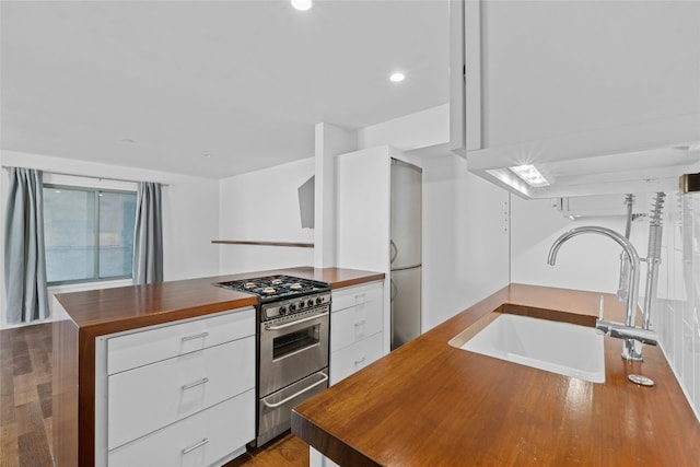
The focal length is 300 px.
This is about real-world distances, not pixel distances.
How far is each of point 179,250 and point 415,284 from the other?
14.5ft

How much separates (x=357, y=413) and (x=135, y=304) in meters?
1.31

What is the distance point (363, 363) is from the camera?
2.39m

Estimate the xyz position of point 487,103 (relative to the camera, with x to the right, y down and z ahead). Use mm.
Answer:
(220, -209, 488)

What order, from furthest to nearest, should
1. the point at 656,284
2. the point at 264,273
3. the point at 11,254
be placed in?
the point at 11,254 > the point at 264,273 > the point at 656,284

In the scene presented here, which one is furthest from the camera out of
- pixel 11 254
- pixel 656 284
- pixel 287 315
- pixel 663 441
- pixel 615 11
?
pixel 11 254

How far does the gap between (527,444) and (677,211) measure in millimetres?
751

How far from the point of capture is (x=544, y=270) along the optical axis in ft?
6.80

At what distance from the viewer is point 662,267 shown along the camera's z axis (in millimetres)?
987

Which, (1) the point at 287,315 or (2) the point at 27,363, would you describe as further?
(2) the point at 27,363

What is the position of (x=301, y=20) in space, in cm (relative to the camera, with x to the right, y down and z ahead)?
(-24, -106, 151)

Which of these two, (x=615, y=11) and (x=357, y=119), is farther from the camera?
(x=357, y=119)

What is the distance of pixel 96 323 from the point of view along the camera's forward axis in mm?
1157

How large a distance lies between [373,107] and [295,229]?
7.75 feet

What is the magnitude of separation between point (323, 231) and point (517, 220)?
1578 mm

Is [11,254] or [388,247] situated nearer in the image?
[388,247]

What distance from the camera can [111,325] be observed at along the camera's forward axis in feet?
3.87

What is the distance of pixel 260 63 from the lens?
1.91 m

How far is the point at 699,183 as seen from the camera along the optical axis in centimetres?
45

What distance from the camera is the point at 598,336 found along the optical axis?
1250 millimetres

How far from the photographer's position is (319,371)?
6.71 ft

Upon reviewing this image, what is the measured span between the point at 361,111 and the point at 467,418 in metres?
2.46

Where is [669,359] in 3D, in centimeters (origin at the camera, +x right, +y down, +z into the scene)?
(94, 37, 89)
